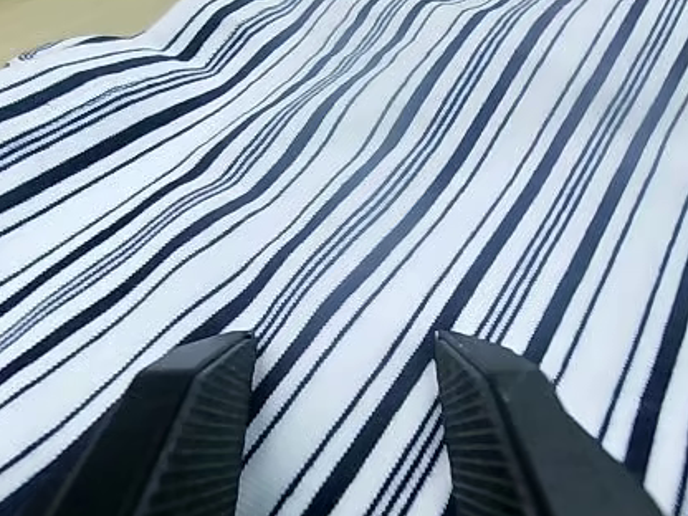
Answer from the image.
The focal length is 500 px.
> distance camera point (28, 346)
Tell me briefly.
Point (28, 346) has a depth from the camera of 10.2 centimetres.
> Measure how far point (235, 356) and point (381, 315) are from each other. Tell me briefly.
From point (235, 356) to point (381, 315) it is 3.7 centimetres.
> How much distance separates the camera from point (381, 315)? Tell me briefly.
Point (381, 315) is at a depth of 10.9 centimetres.
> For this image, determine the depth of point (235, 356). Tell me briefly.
The camera depth at point (235, 356) is 8.3 centimetres.
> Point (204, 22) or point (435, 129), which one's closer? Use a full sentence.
Between point (435, 129) and point (204, 22), the one closer to the camera is point (435, 129).
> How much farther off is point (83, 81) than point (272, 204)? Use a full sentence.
The depth gap between point (272, 204) and the farther point (83, 81) is 2.5 centimetres.
